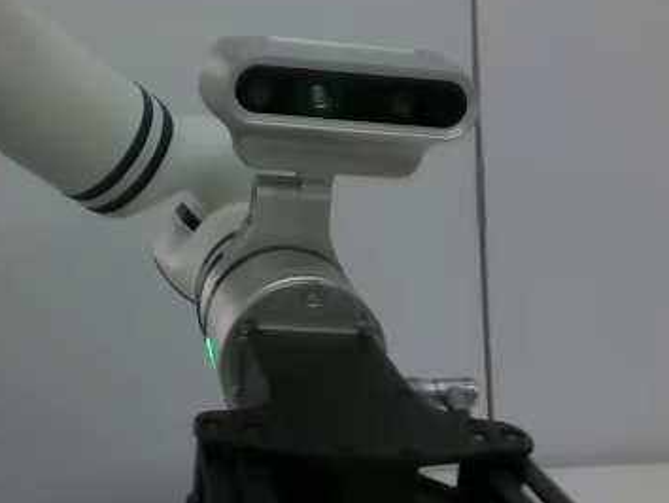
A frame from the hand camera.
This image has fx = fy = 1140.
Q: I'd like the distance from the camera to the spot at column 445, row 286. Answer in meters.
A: 0.783 meters
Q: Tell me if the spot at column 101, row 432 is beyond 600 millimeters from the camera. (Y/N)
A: Y
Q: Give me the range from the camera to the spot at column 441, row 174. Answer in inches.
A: 30.4 inches
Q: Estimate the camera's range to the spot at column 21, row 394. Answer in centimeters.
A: 78.5 centimeters
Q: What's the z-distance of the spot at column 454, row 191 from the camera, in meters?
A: 0.774 meters
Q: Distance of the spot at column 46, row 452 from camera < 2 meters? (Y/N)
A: Y
